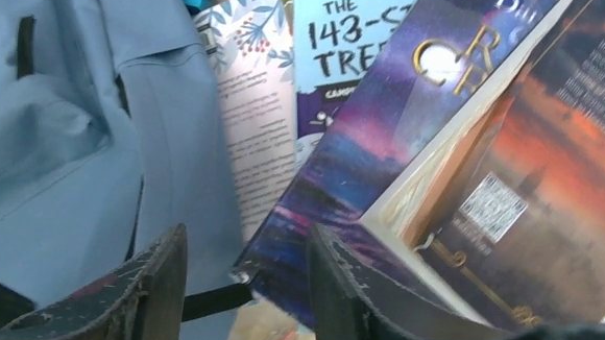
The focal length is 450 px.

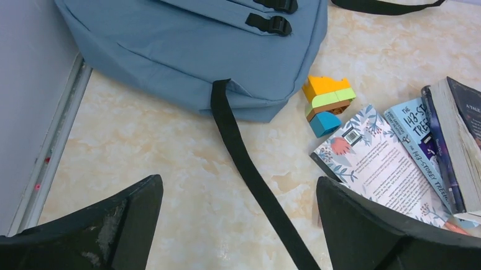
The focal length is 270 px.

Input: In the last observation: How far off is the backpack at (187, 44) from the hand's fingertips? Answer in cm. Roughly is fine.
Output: ~31 cm
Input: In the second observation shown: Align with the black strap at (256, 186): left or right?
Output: Right
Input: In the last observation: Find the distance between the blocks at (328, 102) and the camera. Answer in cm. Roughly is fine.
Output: ~42 cm
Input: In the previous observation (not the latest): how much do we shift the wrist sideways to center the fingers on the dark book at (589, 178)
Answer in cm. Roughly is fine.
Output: 14 cm right
